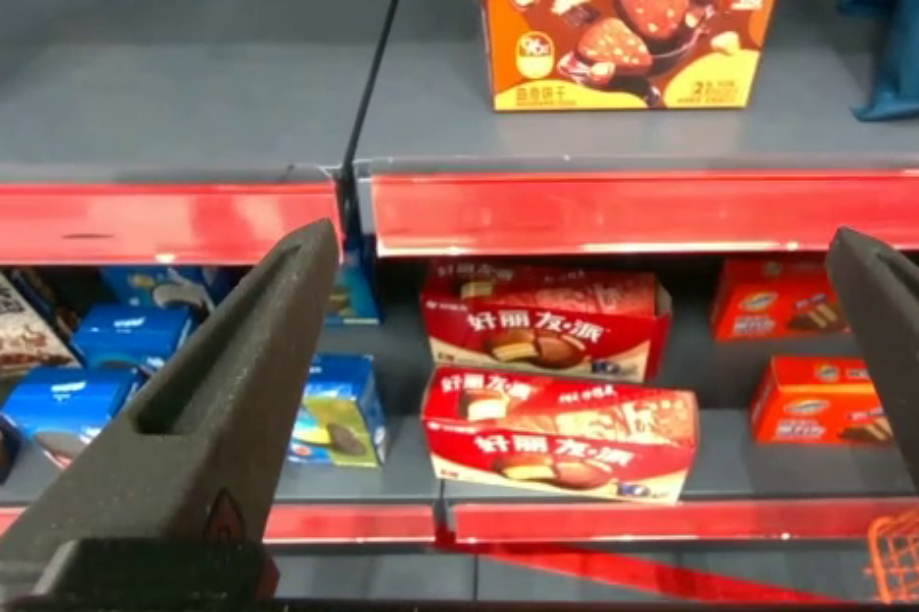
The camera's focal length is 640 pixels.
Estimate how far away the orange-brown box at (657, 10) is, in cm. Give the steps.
Real size: about 13.6 cm
Edges: (483, 10), (771, 10)
Size in pixels = 771 - 483 = 288 px
Depth = focal length * real size / size in pixels = 640 * 13.6 / 288 = 30.2 cm
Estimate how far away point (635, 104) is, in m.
0.34
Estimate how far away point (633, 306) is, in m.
0.62
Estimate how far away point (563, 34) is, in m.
0.31
